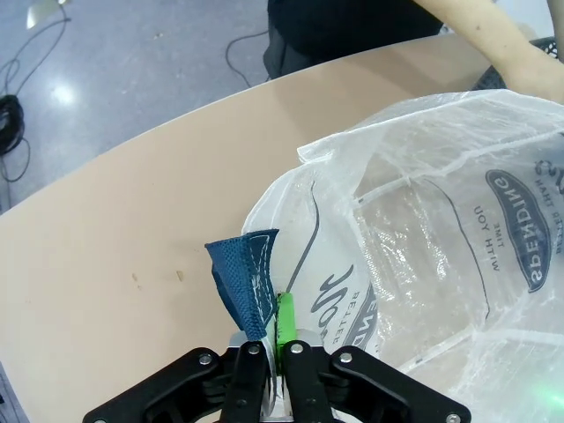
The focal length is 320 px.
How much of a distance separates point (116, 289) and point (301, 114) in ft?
1.067

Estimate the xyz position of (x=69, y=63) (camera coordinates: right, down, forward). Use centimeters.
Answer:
(-106.7, -80.3, 113.5)

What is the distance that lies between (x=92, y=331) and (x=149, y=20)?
4.714 feet

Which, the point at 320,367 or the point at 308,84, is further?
the point at 308,84

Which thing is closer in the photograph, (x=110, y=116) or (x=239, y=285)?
(x=239, y=285)

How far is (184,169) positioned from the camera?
377mm

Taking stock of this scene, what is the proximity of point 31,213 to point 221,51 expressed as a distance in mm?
1077

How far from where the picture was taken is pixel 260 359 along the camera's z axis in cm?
9.9

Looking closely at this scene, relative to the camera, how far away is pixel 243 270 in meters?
0.118

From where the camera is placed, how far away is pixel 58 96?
1.118 m

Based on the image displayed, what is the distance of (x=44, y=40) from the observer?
3.770 ft

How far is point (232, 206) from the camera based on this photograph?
37.4 centimetres

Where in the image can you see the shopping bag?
(423, 221)

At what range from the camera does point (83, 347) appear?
13.62 inches

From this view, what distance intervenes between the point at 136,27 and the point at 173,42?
25.0 cm

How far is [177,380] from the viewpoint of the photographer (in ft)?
0.283

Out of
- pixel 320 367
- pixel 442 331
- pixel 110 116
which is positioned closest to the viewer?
pixel 320 367

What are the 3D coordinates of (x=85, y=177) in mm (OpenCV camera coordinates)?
(-277, -69, 371)
